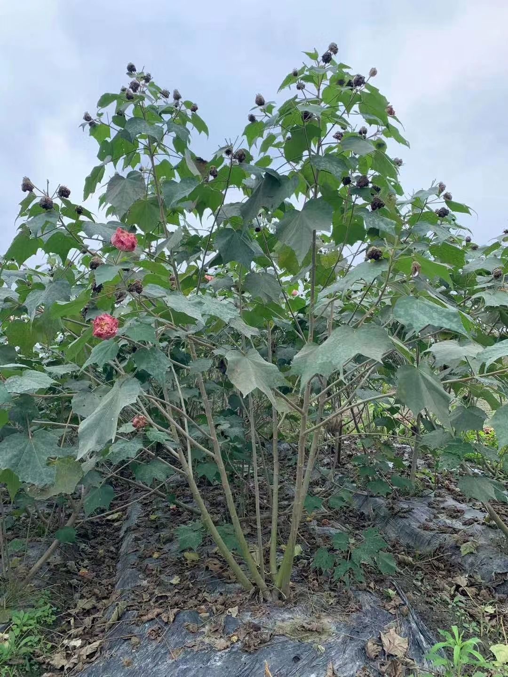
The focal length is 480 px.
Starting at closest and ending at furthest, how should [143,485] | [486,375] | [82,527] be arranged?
[486,375] → [143,485] → [82,527]

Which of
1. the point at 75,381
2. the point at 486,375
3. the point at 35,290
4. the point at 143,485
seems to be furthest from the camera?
the point at 143,485

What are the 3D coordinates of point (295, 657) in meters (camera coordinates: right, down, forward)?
(0.18, 1.37, 2.07)

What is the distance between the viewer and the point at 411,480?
3.71 meters

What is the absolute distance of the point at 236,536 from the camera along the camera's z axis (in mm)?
2564

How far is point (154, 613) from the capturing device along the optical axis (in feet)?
8.18

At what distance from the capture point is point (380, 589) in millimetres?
2643

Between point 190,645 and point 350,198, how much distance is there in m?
2.20

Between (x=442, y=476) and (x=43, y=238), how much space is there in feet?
12.6

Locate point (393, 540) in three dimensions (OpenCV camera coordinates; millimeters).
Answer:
(972, 1403, 3334)

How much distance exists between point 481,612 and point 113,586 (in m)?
2.19

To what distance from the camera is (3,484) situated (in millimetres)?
3727

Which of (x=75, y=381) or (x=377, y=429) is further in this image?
(x=377, y=429)

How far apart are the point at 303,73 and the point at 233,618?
2538 millimetres

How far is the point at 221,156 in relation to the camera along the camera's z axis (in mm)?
2131

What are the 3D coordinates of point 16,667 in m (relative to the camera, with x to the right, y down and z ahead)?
(-1.19, 1.64, 2.40)

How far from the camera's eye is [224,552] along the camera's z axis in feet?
8.17

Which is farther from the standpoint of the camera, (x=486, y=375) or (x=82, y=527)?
(x=82, y=527)

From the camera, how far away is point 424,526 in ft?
11.1

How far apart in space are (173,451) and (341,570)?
1.08 metres

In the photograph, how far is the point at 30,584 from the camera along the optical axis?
299 centimetres

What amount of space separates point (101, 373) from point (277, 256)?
1.38 metres

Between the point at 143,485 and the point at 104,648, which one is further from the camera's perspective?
the point at 143,485
